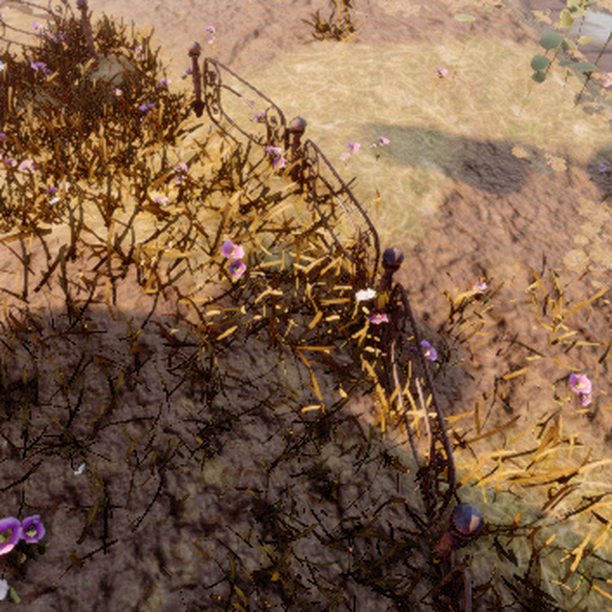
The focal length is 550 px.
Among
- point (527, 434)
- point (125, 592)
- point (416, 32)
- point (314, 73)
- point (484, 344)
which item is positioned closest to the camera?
point (125, 592)

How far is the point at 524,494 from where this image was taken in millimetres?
4014

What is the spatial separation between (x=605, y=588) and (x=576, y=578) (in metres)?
0.21

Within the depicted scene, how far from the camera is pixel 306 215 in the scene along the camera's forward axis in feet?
18.6

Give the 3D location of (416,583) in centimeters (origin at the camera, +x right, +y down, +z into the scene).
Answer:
(61, 154, 310)

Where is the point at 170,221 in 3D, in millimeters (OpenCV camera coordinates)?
(-1218, -759, 4902)

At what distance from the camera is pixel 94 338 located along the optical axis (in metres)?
4.01

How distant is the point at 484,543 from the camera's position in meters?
3.59

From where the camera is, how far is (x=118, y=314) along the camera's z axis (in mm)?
4117

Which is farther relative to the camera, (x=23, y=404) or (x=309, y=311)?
(x=309, y=311)

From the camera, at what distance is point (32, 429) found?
12.0ft

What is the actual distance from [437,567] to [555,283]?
12.0 feet

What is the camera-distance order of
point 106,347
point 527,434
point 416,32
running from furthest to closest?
point 416,32 > point 527,434 > point 106,347

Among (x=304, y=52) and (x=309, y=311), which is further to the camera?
(x=304, y=52)

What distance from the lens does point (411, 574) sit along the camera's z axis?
3.34 m

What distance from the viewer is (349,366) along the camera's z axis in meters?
4.26

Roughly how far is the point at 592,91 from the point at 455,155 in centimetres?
354

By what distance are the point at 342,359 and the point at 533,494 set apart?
169cm

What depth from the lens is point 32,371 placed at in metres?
3.90

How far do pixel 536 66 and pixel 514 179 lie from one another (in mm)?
1455

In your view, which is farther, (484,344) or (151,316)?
(484,344)

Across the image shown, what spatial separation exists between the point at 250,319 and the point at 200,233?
125cm

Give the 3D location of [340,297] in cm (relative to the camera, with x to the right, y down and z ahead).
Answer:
(30, -8, 503)
